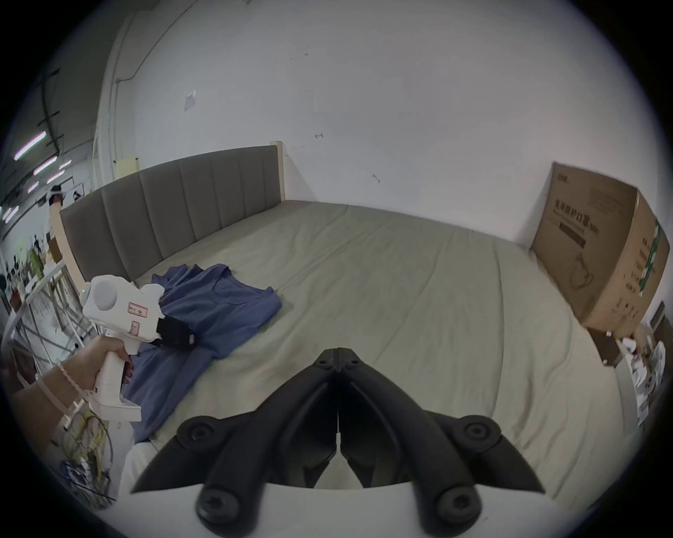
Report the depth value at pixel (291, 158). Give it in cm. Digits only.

107.2

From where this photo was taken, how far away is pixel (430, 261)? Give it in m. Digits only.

0.571

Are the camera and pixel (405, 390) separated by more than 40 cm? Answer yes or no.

no

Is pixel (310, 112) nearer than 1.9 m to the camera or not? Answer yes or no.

yes

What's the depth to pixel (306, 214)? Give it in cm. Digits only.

91.9

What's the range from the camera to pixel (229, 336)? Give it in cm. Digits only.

33.0

